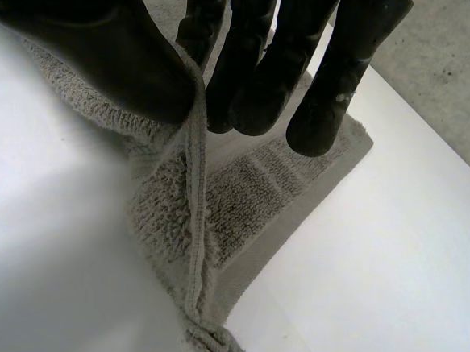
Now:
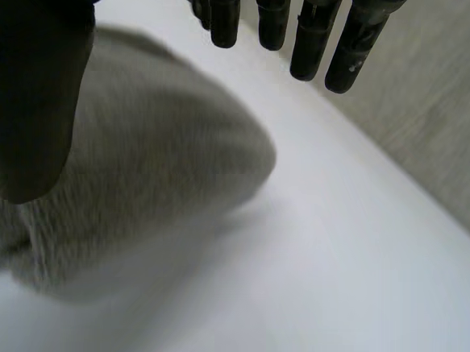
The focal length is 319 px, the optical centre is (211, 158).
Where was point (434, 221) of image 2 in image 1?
[374, 91]
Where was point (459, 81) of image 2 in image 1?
out of view
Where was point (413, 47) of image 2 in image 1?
out of view
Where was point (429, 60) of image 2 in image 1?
out of view
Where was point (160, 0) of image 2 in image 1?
out of view
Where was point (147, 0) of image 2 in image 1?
out of view
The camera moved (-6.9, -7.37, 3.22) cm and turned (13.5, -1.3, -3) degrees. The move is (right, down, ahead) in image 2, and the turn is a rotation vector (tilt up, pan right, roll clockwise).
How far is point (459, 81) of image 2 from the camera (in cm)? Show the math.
Match in image 1: out of view, so can't triangulate
Estimated depth ≈ 55.4 cm
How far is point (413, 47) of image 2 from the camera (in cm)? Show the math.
Match in image 1: out of view, so can't triangulate
Estimated depth ≈ 60.0 cm
